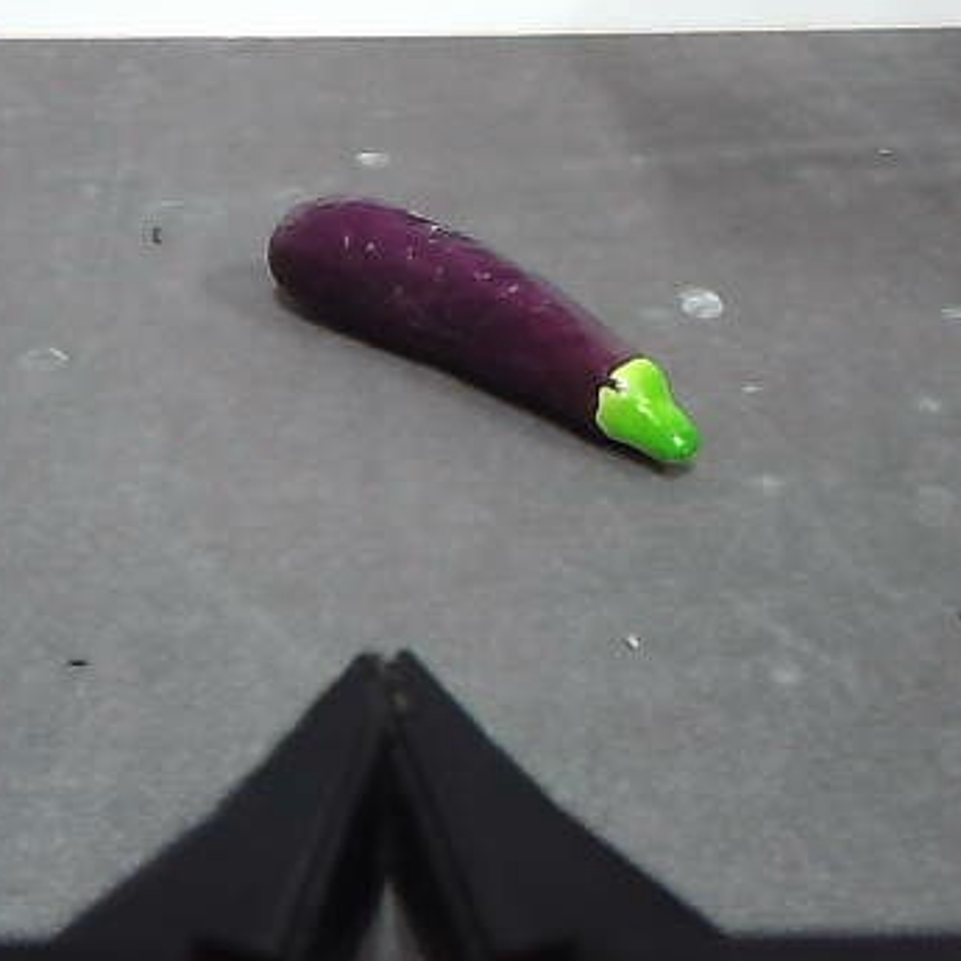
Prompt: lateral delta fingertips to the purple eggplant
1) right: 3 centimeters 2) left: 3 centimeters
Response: 1) right: 3 centimeters

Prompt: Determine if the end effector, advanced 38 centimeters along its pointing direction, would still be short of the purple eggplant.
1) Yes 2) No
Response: 2) No

